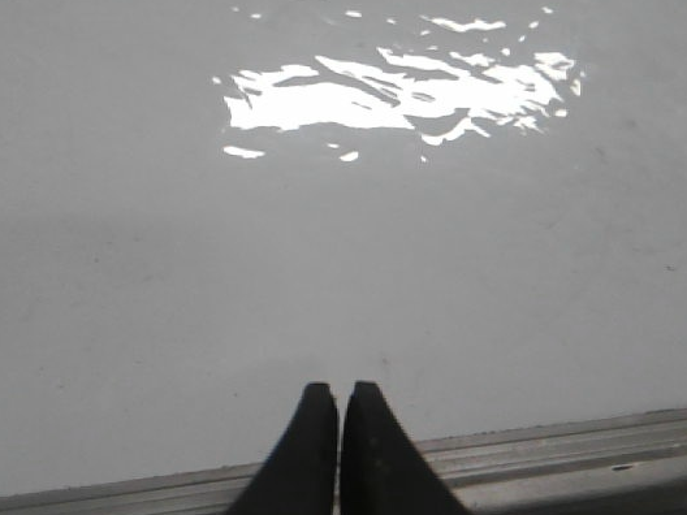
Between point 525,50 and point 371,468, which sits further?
point 525,50

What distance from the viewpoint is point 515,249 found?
17.7 cm

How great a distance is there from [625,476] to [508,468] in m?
0.03

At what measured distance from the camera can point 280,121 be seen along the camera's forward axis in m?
0.17

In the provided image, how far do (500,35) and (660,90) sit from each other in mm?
52

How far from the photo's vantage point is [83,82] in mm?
164

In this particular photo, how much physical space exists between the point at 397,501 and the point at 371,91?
0.415 ft

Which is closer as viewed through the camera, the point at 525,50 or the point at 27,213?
the point at 27,213

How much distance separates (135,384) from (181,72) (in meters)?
0.08

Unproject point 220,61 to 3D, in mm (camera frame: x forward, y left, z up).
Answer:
(171, 33, 52)

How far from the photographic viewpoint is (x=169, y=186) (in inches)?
6.45

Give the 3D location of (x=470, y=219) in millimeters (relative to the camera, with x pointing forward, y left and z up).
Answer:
(176, -35, 11)

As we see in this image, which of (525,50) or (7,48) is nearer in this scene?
(7,48)

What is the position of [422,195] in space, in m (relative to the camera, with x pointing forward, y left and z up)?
(0.175, -0.022, 0.017)

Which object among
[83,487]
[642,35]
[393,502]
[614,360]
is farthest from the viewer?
[642,35]

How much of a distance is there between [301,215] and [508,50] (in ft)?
0.26

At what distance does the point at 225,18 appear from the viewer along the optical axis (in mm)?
173

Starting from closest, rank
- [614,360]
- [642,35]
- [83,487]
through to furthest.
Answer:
[83,487]
[614,360]
[642,35]

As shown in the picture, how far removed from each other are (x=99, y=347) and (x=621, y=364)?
136 millimetres

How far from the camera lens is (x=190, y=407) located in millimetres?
155

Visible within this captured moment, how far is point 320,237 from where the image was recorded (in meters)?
0.17

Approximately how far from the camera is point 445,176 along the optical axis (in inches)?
6.98

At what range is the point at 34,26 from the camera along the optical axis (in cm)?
16.4
